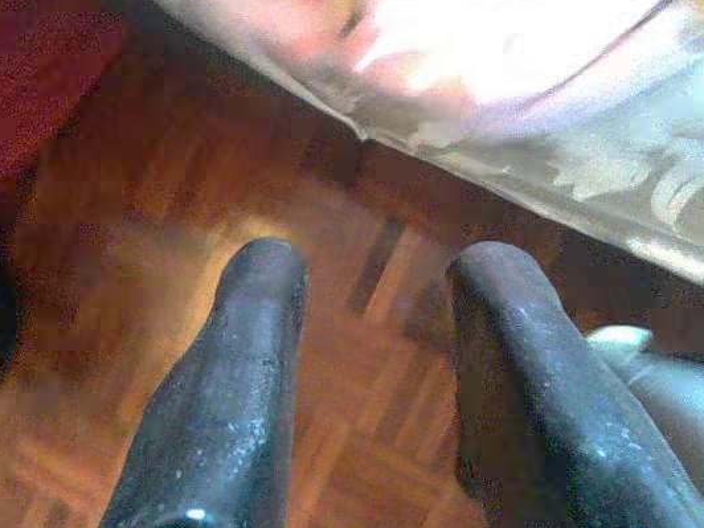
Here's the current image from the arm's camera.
<question>Along the viewing direction, how far away is pixel (459, 316), in mm? Format: JSON</question>
<answer>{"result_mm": 95}</answer>
<question>Estimate the distance from the camera to pixel (584, 451). (in mm) Format: JSON</question>
<answer>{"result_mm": 57}</answer>
<question>Give me the range from the camera to pixel (679, 504). (in mm) Format: JSON</question>
<answer>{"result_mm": 55}</answer>
<question>Depth of pixel (553, 443) from the viewer, in mm? Format: JSON</question>
<answer>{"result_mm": 59}</answer>
<question>Order pixel (462, 308) and pixel (278, 330) by distance to the camera: which is closest? Format: JSON</question>
<answer>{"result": "pixel (278, 330)"}</answer>
<question>How far is pixel (527, 275) from me, looking through this camera, in mm? Format: JSON</question>
<answer>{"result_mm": 83}</answer>
